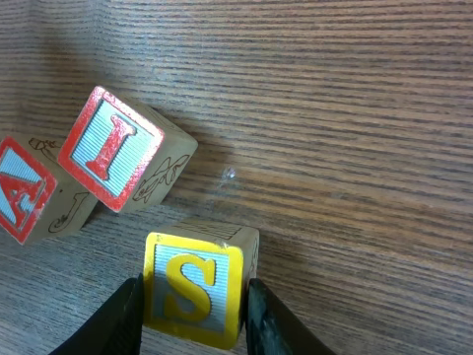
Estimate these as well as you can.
finger alignment to the red-lettered cube located at x=33, y=197 (cm; use signs: + is left and up) = 5.6, 1.9
tool tip to the red-lettered cube located at x=33, y=197 along axis (cm) = 2.4
